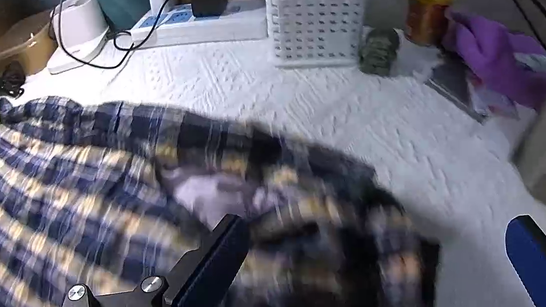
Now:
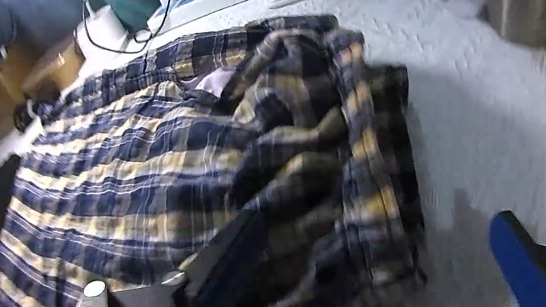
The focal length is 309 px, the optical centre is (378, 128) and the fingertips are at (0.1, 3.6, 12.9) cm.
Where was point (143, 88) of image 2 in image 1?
[113, 150]
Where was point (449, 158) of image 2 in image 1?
out of view
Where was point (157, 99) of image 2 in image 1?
[129, 178]
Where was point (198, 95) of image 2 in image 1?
[185, 214]
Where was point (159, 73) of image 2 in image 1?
[134, 143]
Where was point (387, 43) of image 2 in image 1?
[411, 174]
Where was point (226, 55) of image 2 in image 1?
[222, 158]
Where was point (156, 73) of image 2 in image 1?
[130, 141]
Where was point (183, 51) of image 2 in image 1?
[168, 133]
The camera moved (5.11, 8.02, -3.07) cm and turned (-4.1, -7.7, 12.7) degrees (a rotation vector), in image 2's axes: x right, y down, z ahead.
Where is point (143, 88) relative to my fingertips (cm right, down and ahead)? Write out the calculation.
In image 1: (113, 150)
Lens distortion: too large to triangulate
Depth: about 22.1 cm
Right of the camera: about -21.6 cm
Down from the camera: about -3.7 cm
From the fingertips = (right, down, depth) - fingertips = (-21.6, -3.7, 22.1) - (0.1, 3.6, 12.9) = (-21.7, -7.3, 9.2) cm
Would the fingertips close on that exact spot? no
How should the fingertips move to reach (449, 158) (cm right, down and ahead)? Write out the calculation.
In image 1: out of view, so can't triangulate
Depth: about 17.0 cm
Right of the camera = (x - centre x) * depth / focal length = (449 - 378) * 17.0 / 309 = 3.9 cm
Down from the camera = (y - centre y) * depth / focal length = (158 - 128) * 17.0 / 309 = 1.7 cm
From the fingertips = (right, down, depth) - fingertips = (3.9, 1.7, 17.0) - (0.1, 3.6, 12.9) = (3.8, -1.9, 4.1) cm
Would the fingertips close on that exact spot? no
